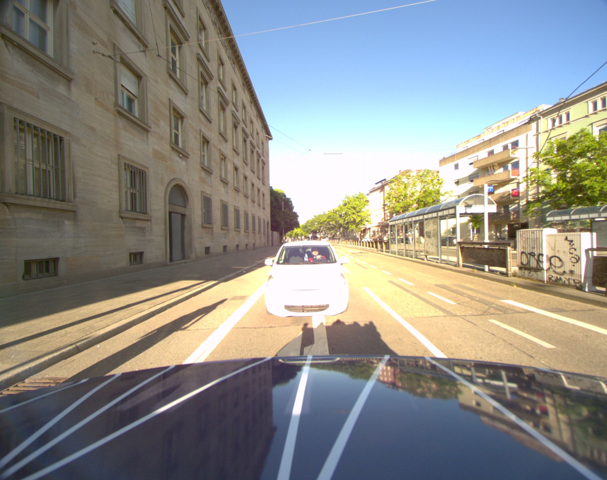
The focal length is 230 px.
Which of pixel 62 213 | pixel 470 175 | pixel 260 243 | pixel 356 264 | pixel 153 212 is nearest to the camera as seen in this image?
pixel 62 213

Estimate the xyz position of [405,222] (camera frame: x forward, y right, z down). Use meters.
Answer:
(14.48, 6.58, -1.12)

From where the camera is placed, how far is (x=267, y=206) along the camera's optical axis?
38.8 metres

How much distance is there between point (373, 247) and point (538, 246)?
16.9 meters

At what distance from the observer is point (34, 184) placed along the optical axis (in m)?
6.60

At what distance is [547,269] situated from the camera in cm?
576

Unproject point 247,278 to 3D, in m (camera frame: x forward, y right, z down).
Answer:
(10.22, -2.46, 1.69)

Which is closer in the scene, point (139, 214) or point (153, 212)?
point (139, 214)

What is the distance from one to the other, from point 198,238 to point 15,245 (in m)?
9.29

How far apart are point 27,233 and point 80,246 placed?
1.43 meters

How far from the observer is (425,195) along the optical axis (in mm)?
43640

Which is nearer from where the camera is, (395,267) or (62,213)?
(62,213)

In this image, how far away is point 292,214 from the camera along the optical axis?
6009 centimetres

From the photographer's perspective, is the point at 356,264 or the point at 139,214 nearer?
the point at 139,214

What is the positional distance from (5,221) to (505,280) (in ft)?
45.3

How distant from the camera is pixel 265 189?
37.2 meters

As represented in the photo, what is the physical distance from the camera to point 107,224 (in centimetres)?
860

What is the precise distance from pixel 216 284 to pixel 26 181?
226 inches

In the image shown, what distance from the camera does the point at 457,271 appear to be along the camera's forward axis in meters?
9.09

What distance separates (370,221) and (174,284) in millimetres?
60584

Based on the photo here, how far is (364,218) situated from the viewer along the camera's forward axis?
63.3 metres

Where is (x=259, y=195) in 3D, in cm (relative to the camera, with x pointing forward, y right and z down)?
(3386, -638, -651)

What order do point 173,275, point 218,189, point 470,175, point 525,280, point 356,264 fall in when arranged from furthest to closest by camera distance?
point 470,175
point 218,189
point 356,264
point 173,275
point 525,280
